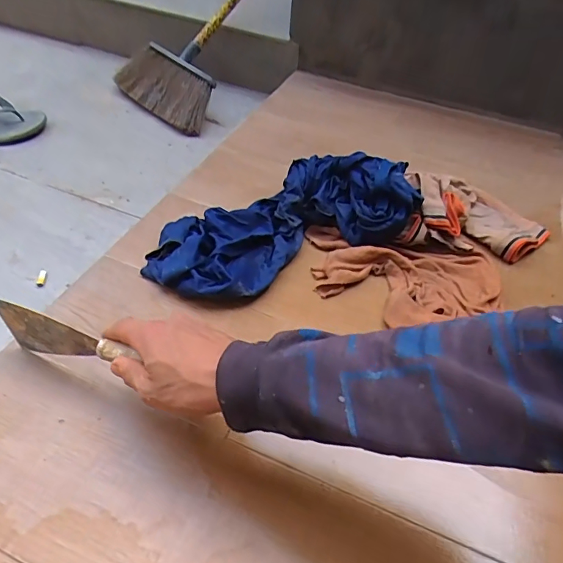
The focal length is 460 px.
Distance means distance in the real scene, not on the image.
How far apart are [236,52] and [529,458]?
1071 millimetres

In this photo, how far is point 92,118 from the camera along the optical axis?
3.158 feet

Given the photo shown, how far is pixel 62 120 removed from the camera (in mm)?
947

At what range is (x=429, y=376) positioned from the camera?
0.26 m

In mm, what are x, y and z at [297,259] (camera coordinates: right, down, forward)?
(21, -28, 580)

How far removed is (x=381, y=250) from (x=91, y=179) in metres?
0.55

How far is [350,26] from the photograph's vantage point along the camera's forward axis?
34.44 inches

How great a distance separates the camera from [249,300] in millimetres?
531

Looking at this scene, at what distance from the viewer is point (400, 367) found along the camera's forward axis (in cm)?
26.6

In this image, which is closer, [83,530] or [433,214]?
[83,530]

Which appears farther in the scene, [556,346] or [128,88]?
[128,88]

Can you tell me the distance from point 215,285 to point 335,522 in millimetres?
266

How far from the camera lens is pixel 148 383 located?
34.3 centimetres

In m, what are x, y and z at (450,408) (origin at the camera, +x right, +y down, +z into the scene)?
(0.092, 0.069, 0.247)

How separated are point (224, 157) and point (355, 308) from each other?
37.5 cm

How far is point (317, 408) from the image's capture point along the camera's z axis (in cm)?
27.9

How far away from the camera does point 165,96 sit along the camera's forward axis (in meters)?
0.95

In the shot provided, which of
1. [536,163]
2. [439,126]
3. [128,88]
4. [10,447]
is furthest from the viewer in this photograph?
[128,88]

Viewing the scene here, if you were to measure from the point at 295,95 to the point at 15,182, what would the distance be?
1.763 feet

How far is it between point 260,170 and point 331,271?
272 mm

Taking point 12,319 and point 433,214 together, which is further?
point 433,214

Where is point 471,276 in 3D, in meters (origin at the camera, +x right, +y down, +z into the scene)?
(0.242, -0.006, 0.583)

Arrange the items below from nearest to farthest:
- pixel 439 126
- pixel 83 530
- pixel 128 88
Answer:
pixel 83 530 < pixel 439 126 < pixel 128 88
